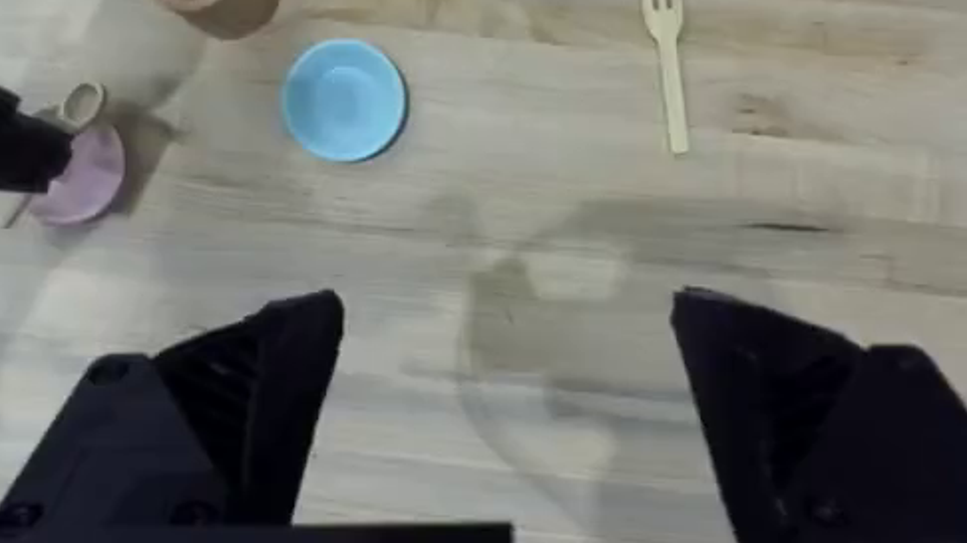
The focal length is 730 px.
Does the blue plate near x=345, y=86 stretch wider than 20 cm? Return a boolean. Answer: False
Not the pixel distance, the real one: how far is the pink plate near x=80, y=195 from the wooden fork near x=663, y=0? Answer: 40.3 cm
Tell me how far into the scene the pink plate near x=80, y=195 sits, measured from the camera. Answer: 47.7 cm
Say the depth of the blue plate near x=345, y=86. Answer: 47.6 cm
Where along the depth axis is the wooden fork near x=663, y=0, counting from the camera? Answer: 47.6 cm
